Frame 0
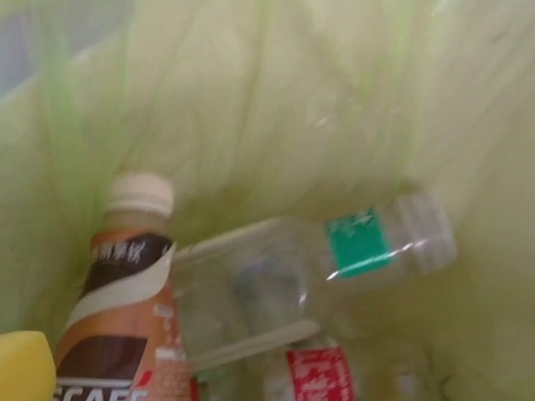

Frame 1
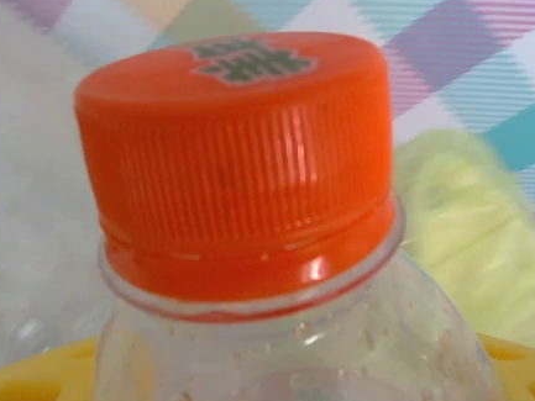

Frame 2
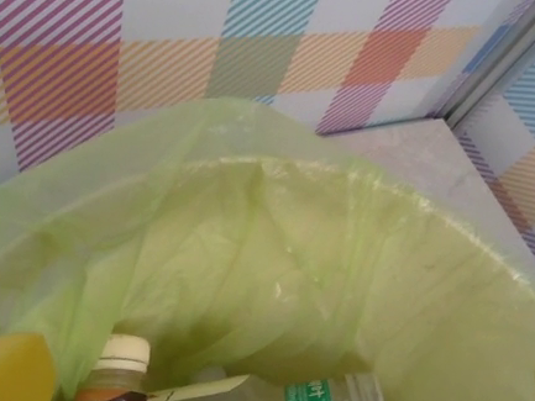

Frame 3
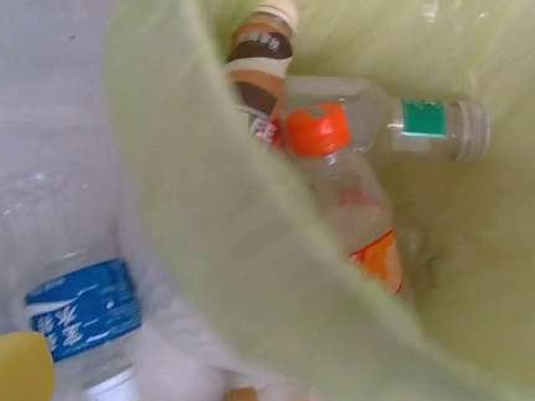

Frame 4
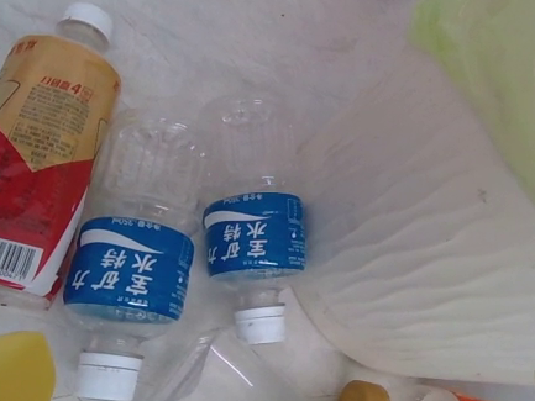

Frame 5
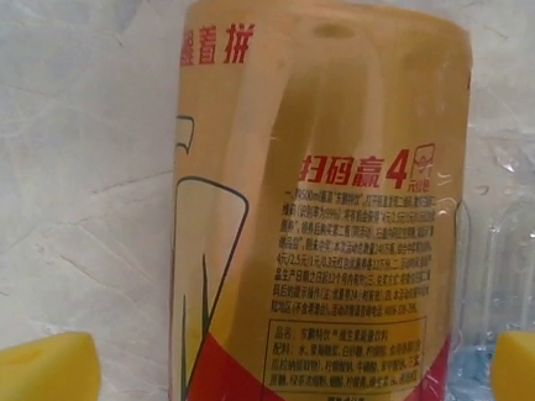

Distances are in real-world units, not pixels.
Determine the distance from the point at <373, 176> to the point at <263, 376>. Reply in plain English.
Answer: The point at <373, 176> and the point at <263, 376> are 4.1 cm apart.
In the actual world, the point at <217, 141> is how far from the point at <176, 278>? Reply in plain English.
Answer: The direct distance between the point at <217, 141> and the point at <176, 278> works out to 3.0 cm.
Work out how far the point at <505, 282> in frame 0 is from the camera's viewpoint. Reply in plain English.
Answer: Relative to the camera, the point at <505, 282> in frame 0 sits at a depth of 22.5 cm.
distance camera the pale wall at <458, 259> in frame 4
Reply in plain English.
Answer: As far as I can tell, the pale wall at <458, 259> in frame 4 is 21.7 cm from the camera.
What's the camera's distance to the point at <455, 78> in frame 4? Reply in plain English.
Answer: The point at <455, 78> in frame 4 sits 20.0 cm from the camera.
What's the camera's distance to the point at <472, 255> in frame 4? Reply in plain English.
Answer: The depth of the point at <472, 255> in frame 4 is 20.9 cm.
